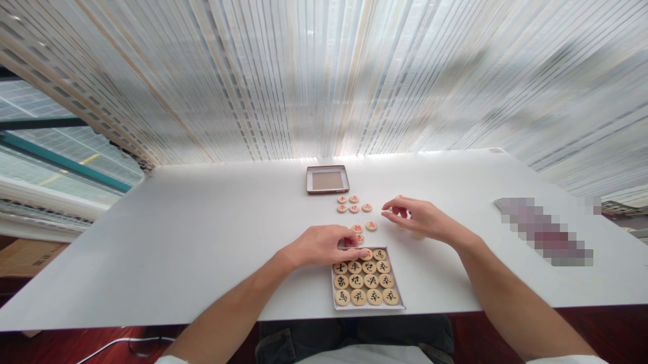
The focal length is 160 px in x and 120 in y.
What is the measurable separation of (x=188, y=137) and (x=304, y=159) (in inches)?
13.70

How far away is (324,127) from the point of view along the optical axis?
17.28 inches

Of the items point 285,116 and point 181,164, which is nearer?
point 285,116

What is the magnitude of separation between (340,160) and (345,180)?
13.9 centimetres

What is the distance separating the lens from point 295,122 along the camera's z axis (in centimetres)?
42.0

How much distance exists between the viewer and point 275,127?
0.430 m

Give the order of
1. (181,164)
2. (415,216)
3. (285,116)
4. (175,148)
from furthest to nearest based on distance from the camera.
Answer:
(181,164), (175,148), (285,116), (415,216)

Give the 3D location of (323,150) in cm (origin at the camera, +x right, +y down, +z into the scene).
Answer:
(-0.5, -13.6, 53.4)

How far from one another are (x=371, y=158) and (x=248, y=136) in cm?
41.2

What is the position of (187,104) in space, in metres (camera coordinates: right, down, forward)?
(-0.322, -0.237, 0.371)

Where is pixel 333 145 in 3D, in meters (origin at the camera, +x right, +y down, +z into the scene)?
(0.029, -0.151, 0.512)

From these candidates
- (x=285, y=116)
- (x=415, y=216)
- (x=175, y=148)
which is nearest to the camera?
(x=415, y=216)

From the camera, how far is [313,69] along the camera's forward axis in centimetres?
30.5

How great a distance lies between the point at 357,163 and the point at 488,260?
432mm

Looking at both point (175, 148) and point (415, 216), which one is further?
point (175, 148)

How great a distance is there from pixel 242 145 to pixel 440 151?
68.2cm

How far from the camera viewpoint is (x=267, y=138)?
468 mm

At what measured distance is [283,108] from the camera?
14.82 inches

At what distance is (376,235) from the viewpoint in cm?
35.1

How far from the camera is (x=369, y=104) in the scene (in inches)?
15.06

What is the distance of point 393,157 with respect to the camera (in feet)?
1.870

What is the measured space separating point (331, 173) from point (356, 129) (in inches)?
7.43
